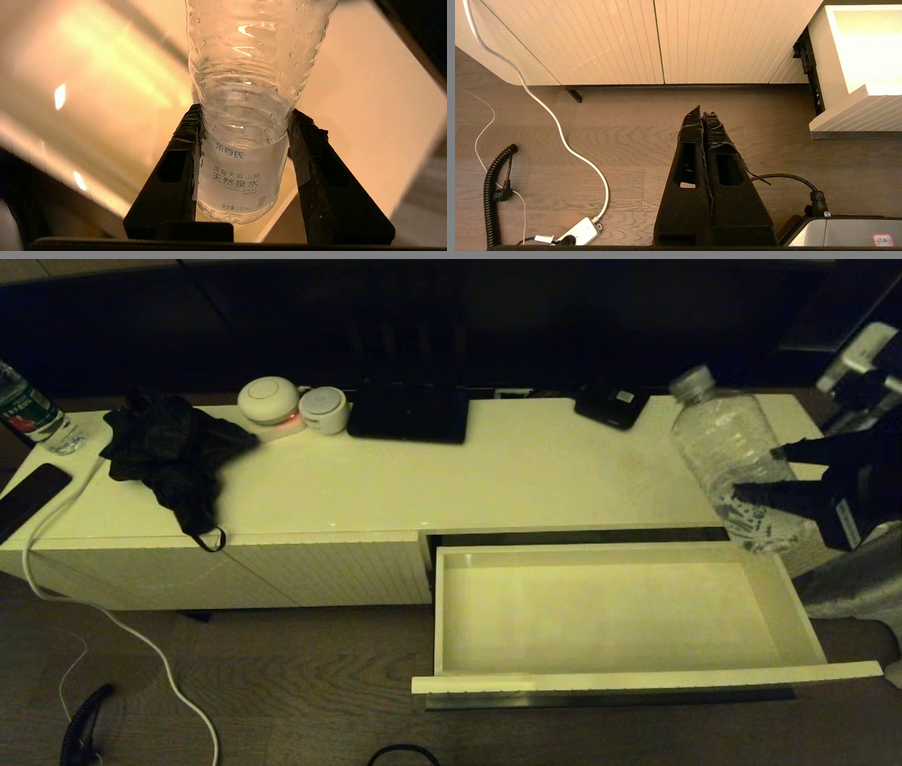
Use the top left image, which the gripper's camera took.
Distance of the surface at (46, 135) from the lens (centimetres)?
Approximately 29.3 cm.
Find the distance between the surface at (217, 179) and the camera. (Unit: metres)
Close to 0.133 m.
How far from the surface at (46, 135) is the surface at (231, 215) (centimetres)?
They're about 28.7 cm apart.
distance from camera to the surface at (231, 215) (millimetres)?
About 142 mm.
